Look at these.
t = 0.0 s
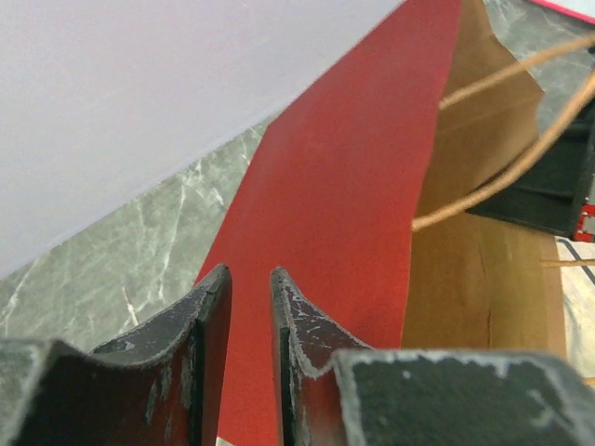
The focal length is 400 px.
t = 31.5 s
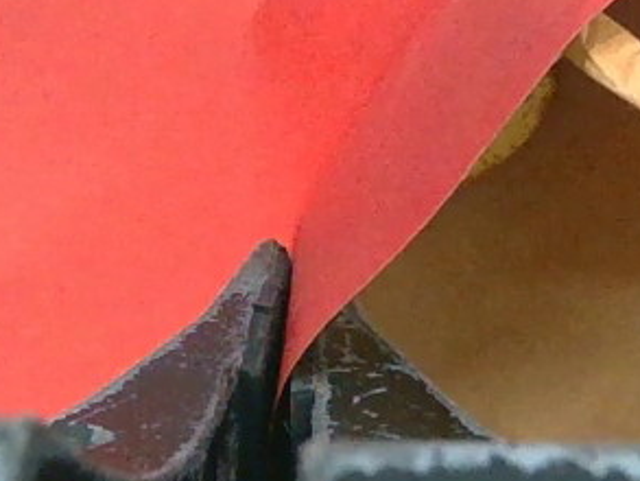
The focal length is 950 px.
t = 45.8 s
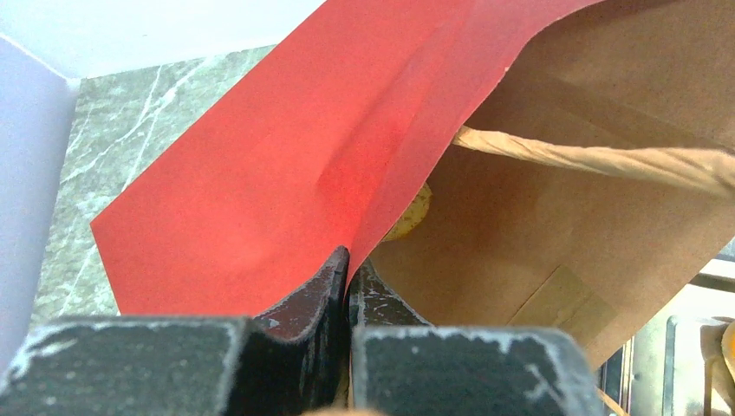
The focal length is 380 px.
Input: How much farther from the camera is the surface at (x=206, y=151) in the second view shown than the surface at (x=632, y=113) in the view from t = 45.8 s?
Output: 43 millimeters
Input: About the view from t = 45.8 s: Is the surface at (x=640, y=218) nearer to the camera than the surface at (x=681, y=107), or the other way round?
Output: The surface at (x=681, y=107)
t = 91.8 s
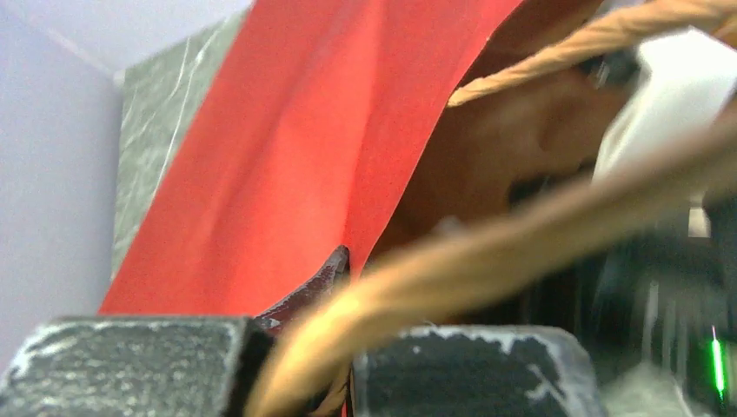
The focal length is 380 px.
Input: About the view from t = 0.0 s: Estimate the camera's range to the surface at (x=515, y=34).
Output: 569 millimeters
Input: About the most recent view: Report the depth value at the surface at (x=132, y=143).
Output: 483 millimeters
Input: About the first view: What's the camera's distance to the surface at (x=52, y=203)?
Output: 495 millimeters
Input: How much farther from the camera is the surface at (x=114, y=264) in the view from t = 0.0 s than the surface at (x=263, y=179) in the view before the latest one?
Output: 282 millimeters
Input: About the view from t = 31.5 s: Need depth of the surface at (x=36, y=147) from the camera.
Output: 229 millimeters
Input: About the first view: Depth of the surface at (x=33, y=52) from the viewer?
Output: 360 millimeters
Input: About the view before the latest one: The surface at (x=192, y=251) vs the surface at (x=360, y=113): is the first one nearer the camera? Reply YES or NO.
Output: NO
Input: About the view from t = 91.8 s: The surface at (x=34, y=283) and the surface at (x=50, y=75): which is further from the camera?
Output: The surface at (x=50, y=75)
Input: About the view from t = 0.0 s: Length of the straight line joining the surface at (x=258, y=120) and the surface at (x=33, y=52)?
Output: 289 millimeters
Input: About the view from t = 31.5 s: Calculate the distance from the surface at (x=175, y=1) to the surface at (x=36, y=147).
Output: 50 millimeters
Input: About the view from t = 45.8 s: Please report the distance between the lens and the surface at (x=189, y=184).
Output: 245 millimeters
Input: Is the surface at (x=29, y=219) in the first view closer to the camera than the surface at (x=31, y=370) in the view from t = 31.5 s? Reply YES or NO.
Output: NO
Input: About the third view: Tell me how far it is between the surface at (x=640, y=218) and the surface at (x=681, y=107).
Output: 60 millimeters
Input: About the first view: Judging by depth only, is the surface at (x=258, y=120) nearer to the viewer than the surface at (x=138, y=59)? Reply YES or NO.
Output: NO
